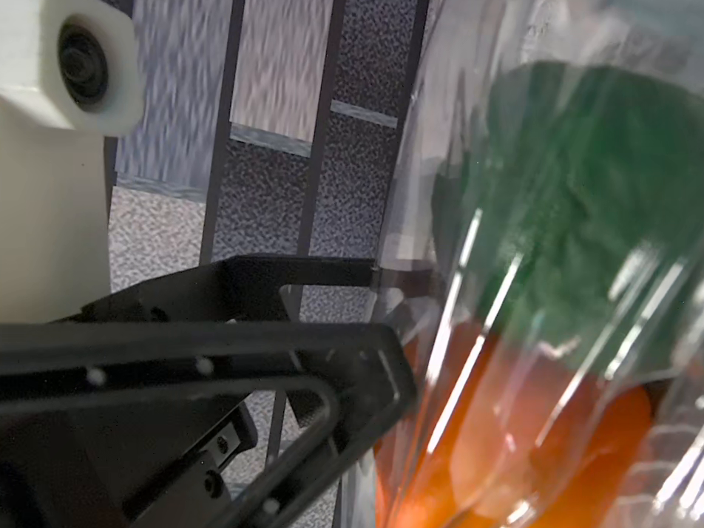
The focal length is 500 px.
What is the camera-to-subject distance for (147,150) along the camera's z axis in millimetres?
538

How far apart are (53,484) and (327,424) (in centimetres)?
4.5

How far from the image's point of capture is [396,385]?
0.086 meters

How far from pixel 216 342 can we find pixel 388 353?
0.028 metres

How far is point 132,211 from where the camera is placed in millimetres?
542

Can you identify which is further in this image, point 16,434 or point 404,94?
point 404,94

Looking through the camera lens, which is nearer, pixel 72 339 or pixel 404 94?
pixel 72 339

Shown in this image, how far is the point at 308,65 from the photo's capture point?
0.545 m

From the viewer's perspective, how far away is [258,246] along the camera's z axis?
0.555 metres

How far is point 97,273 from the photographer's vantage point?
0.154 metres

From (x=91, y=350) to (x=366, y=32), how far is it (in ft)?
1.709

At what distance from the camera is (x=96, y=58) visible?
145mm

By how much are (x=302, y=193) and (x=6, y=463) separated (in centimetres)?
47.8

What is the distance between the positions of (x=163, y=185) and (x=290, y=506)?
19.56 inches

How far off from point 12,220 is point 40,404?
0.186 feet

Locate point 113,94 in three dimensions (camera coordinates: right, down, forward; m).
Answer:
(-0.059, -0.040, 0.148)

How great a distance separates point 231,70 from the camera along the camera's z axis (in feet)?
1.765

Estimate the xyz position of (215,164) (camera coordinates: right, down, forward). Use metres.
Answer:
(-0.129, -0.091, 0.545)

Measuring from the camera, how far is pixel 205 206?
1.797 feet

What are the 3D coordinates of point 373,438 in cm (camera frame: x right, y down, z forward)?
(0.4, 2.9, 8.7)
